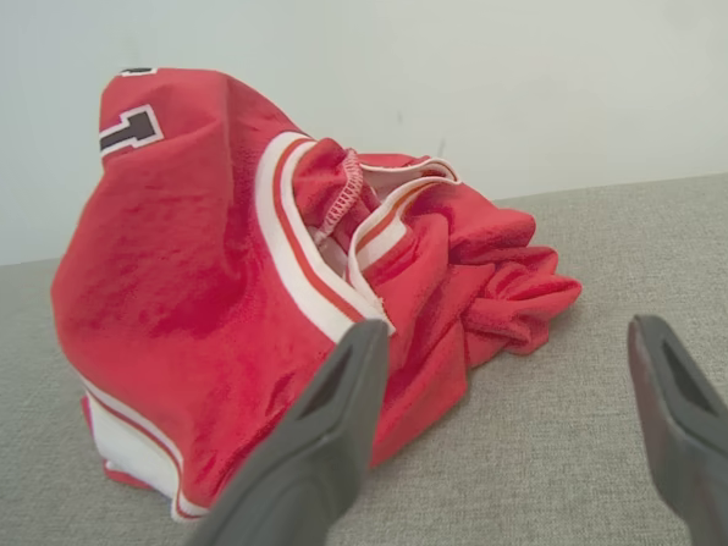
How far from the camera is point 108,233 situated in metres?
0.219

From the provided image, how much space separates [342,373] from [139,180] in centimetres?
14.6

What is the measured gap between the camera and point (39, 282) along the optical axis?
515 millimetres

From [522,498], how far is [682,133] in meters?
0.466

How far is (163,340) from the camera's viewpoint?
218mm

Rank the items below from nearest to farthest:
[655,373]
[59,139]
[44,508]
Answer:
[655,373] < [44,508] < [59,139]

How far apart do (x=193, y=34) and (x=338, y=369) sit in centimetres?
59.9

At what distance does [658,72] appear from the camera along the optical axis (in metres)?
0.513

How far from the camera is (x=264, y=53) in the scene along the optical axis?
0.618 meters

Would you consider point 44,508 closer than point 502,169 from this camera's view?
Yes

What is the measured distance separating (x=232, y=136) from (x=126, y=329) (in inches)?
3.15

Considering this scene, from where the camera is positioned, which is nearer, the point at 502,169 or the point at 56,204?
the point at 502,169

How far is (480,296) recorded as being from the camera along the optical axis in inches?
10.19

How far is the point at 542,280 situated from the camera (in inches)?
10.42

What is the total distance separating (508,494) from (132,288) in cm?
14.2

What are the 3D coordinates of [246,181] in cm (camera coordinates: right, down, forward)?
(-4.1, -3.4, 24.4)

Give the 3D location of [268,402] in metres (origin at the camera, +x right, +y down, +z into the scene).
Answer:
(-0.028, 0.040, 0.194)

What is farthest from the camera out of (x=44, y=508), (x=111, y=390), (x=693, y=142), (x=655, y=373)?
(x=693, y=142)

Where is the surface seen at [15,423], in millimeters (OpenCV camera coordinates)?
(-163, 73, 331)

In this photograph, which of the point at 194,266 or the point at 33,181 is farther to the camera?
the point at 33,181

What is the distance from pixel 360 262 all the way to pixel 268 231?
0.035m

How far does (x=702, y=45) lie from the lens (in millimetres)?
491

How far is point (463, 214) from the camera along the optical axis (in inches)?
11.80
